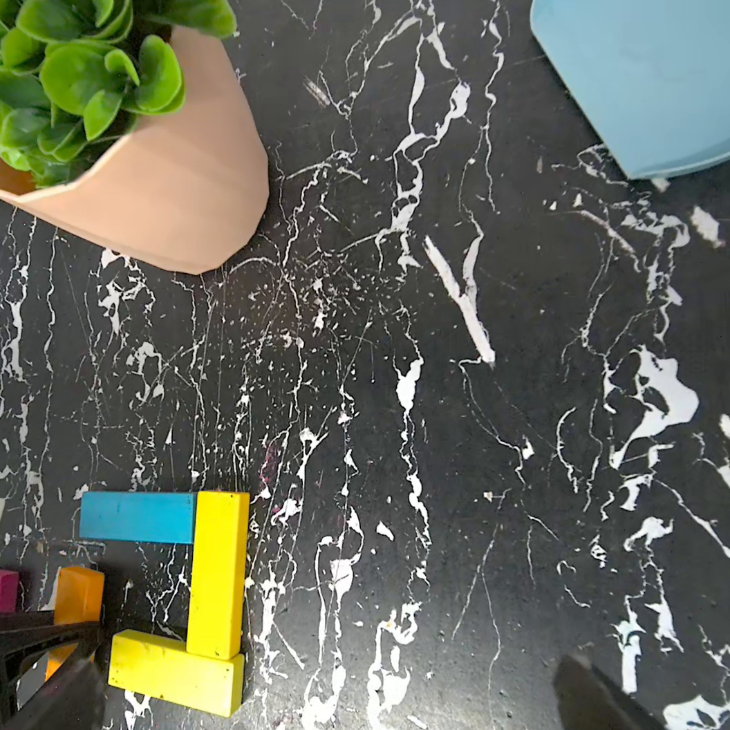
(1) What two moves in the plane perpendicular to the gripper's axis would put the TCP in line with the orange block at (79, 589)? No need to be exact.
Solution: The sideways and vertical offset from the gripper's axis to the orange block at (79, 589) is 17 cm to the left and 14 cm down.
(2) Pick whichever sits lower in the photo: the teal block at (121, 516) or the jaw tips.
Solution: In the photo, the jaw tips appear lower than the teal block at (121, 516).
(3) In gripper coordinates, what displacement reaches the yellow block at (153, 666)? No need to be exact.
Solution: You'd move 11 cm to the left, 17 cm down and 13 cm forward.
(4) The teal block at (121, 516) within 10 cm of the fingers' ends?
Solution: no
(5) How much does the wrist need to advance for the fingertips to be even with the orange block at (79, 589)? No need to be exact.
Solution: 16 cm from the fingertips.
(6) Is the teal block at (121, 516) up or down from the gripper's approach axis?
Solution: In the gripper's frame, pointing straight at the teal block at (121, 516) requires the gripper to move down.
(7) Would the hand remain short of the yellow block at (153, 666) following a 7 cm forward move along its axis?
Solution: yes
